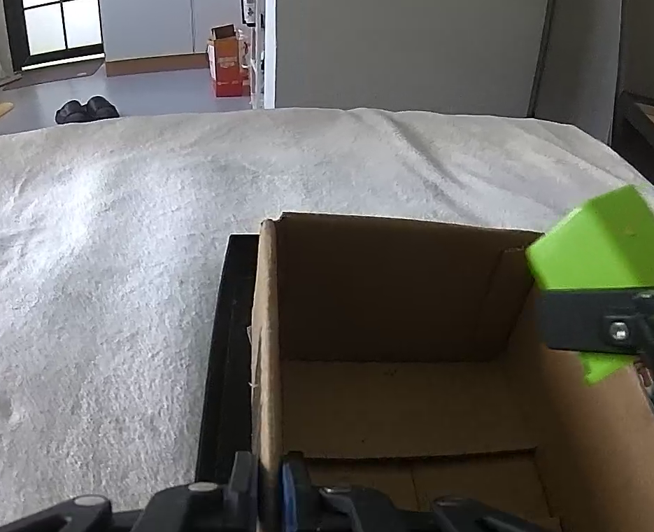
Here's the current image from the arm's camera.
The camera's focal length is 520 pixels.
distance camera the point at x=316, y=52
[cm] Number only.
148.7
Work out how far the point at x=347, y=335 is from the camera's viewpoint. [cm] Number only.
26.5
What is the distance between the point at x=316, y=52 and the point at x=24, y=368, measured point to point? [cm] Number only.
141.7
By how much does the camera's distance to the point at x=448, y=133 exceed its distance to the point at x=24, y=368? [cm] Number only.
38.7
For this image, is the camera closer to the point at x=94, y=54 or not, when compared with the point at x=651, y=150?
no
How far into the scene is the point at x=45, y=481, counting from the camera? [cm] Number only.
20.9
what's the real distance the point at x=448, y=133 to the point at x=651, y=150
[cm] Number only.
35.9
